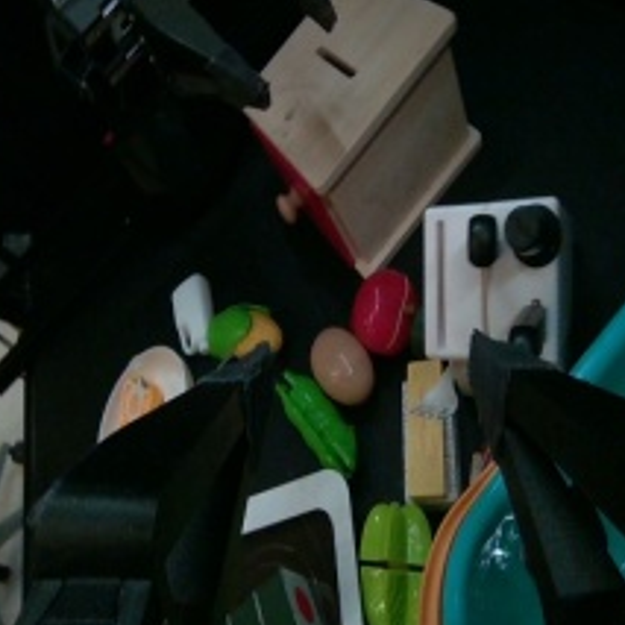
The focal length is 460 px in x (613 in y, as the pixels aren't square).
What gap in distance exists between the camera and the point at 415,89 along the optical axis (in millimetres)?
351

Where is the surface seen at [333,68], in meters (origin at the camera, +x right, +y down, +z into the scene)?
(0.017, -0.153, 0.383)

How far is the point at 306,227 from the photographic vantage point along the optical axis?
19.20 inches

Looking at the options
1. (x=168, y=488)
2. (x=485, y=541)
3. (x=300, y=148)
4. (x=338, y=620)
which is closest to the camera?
(x=168, y=488)

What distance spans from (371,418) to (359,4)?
0.268 meters

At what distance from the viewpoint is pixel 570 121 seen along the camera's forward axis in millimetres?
382

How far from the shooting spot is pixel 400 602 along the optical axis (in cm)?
28.4

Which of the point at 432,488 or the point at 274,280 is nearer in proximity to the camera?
the point at 432,488

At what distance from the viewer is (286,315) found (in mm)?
454

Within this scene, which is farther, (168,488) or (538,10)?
(538,10)

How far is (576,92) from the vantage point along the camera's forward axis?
390 mm

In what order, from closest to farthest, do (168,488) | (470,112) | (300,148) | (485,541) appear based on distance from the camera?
(168,488) < (485,541) < (300,148) < (470,112)

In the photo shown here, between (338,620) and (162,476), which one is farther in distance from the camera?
(338,620)

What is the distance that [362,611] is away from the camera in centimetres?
29.5

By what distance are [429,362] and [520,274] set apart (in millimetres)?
110

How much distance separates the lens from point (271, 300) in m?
0.471

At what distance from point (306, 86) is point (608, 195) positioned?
0.251m

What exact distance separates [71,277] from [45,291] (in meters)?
0.061

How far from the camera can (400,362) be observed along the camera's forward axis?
0.373m

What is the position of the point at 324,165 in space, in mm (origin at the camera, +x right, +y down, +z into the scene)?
(9, -83, 345)

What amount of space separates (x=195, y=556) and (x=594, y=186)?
366 mm

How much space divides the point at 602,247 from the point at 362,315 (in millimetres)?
183

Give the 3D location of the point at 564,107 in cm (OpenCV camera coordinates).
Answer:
(22.2, -13.6, 39.1)
